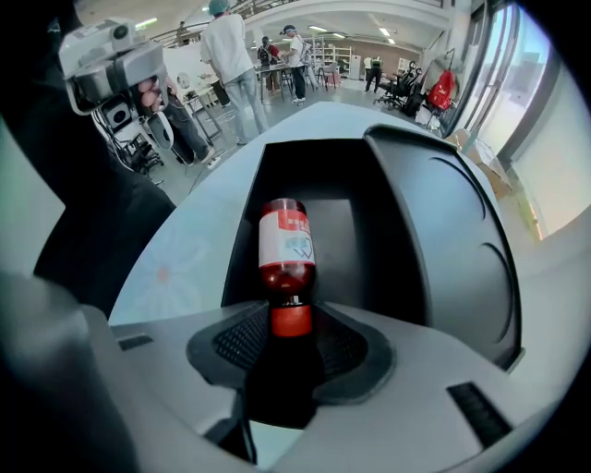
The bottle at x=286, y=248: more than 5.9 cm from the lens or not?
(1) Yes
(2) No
(1)
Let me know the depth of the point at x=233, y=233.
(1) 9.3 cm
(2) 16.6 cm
(2)
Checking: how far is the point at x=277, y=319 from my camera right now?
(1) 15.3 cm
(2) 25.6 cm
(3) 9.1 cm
(3)
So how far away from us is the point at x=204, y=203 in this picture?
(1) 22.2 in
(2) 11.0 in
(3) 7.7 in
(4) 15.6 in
(3)
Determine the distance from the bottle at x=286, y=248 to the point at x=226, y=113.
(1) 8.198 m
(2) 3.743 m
(2)
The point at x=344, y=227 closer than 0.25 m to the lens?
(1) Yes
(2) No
(1)
